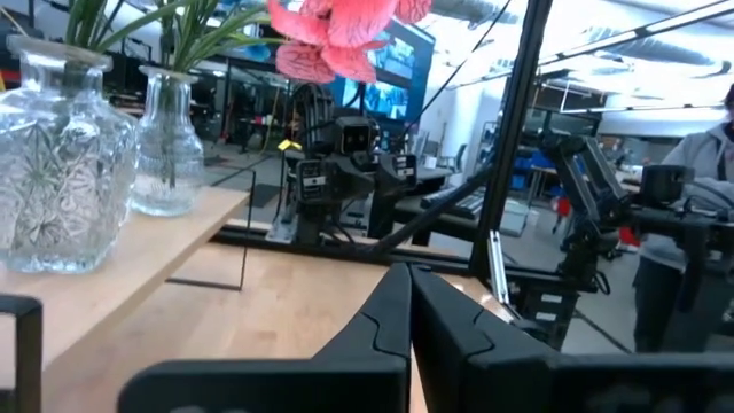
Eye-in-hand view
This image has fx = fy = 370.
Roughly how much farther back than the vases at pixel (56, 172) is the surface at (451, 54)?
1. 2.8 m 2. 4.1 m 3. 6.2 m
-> 2
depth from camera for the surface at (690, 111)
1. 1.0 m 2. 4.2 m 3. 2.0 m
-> 2
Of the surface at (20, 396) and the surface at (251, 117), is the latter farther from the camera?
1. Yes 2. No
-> 1
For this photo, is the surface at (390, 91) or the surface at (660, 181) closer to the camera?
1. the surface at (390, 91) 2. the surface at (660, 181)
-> 2
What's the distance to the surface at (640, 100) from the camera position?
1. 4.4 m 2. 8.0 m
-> 1
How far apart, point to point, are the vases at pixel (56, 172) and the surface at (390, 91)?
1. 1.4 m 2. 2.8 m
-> 1
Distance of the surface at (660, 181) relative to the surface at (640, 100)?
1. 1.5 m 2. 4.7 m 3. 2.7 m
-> 2
